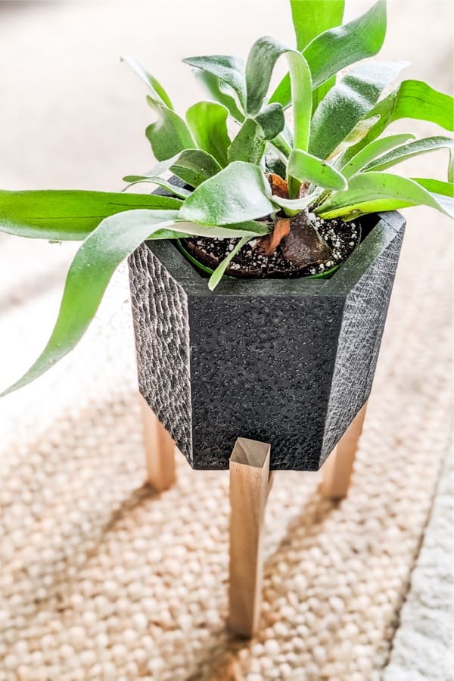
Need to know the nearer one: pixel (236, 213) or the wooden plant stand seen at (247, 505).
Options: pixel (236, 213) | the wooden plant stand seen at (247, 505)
pixel (236, 213)
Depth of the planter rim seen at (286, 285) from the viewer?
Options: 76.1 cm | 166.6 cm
76.1 cm
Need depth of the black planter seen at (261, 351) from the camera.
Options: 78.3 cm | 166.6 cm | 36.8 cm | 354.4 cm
78.3 cm
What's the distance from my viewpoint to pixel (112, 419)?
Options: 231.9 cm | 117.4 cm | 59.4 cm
117.4 cm
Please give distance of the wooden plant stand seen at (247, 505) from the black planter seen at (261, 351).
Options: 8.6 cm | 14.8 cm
14.8 cm
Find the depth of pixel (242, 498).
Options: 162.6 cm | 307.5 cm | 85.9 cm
85.9 cm
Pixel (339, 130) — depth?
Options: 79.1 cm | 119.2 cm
79.1 cm
